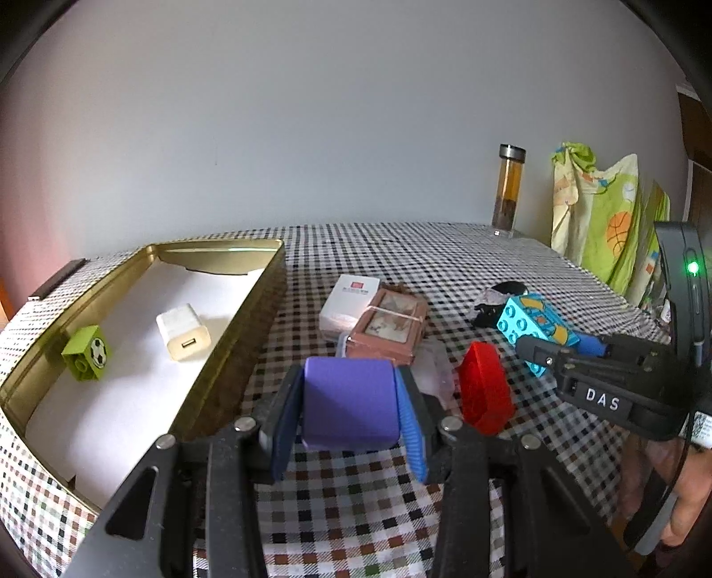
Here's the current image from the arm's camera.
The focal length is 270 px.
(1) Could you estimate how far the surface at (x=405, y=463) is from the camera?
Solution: 13.2 centimetres, roughly.
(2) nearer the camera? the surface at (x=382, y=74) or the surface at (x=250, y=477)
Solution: The closer one is the surface at (x=250, y=477).
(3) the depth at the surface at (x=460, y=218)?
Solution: That's 57.7 centimetres.
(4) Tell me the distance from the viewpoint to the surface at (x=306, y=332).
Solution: Close to 23.0 centimetres.
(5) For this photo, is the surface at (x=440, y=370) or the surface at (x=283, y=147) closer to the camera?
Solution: That would be the surface at (x=440, y=370).
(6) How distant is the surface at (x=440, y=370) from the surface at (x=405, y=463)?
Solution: About 6.5 centimetres, straight-line.
